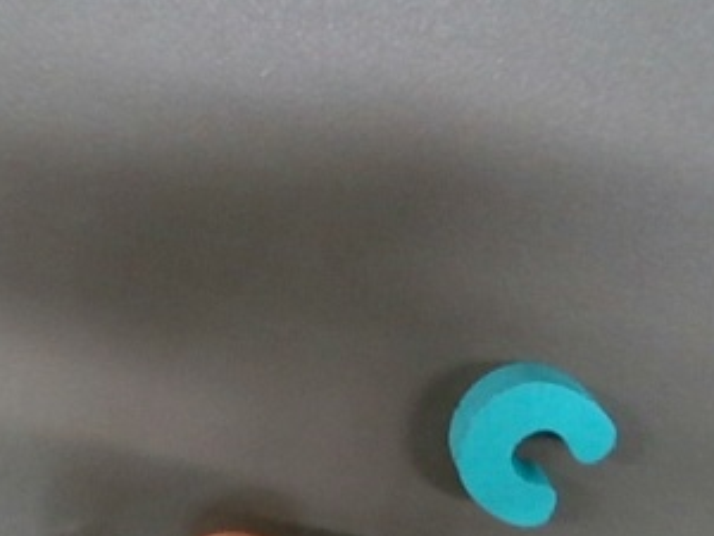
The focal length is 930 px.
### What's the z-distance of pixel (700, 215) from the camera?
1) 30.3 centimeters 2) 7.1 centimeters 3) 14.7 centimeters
3

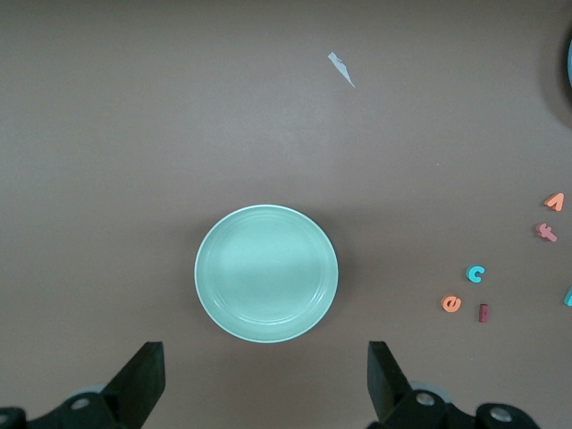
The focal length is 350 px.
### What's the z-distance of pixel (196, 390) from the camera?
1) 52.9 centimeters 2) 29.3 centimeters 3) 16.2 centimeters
1

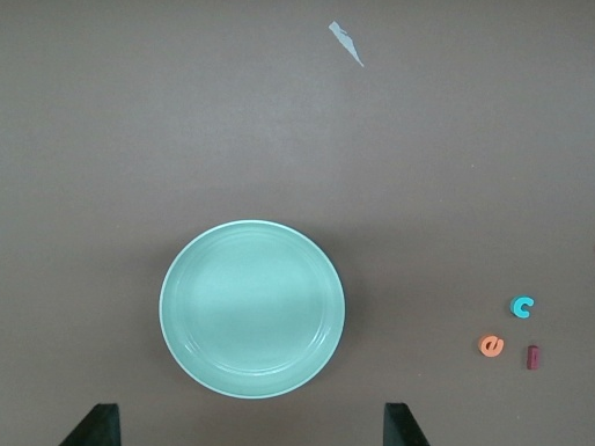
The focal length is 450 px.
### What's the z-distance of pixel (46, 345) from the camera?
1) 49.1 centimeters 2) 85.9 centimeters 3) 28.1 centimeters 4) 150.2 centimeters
1

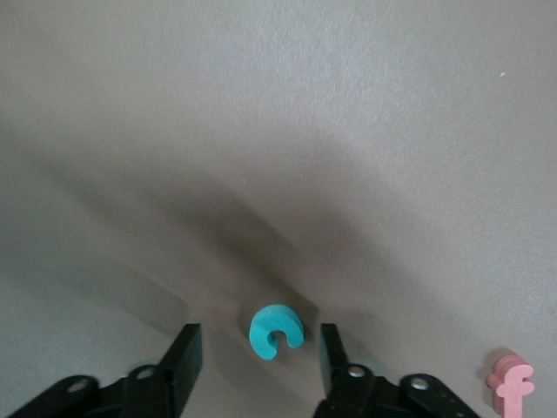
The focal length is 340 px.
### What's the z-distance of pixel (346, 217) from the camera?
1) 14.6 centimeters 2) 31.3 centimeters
1

